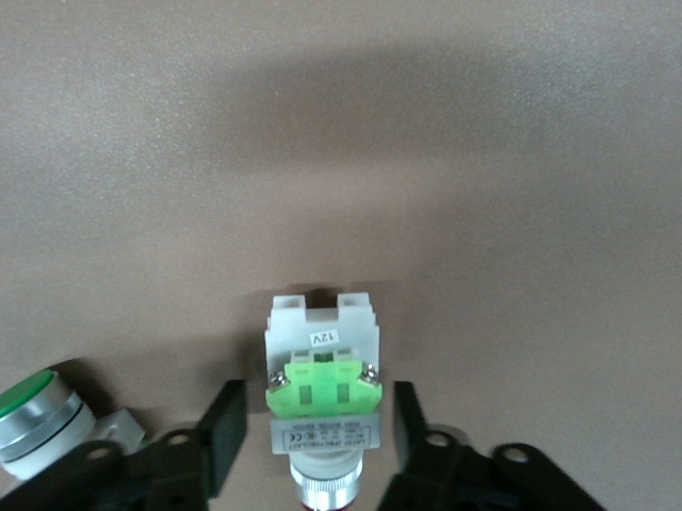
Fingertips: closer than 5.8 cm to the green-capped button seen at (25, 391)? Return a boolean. False
